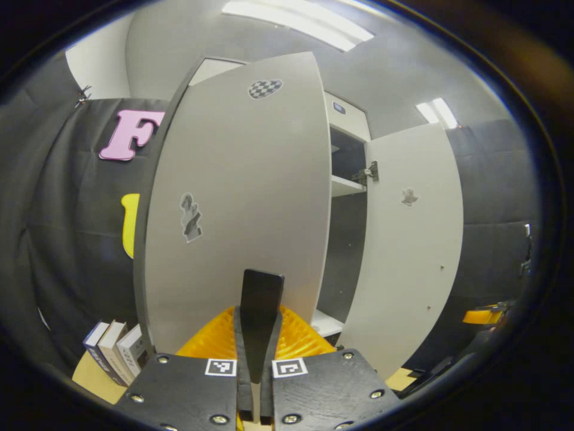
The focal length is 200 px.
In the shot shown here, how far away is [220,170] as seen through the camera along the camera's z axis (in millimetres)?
159

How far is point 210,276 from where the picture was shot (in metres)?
0.142

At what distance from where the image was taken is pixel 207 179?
0.518ft

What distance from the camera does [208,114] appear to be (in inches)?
6.59

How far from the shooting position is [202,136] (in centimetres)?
16.4

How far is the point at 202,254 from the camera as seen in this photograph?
14.8 centimetres

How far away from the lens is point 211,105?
6.65 inches

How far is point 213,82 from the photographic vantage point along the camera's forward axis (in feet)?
0.569

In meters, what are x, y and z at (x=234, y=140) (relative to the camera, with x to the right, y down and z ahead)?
(-0.047, -0.080, 0.161)

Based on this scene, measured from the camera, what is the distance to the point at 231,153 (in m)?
0.160

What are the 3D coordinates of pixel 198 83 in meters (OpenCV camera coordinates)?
(-0.107, -0.206, 0.178)

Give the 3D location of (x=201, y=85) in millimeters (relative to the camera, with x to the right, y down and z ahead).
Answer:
(-100, -196, 177)
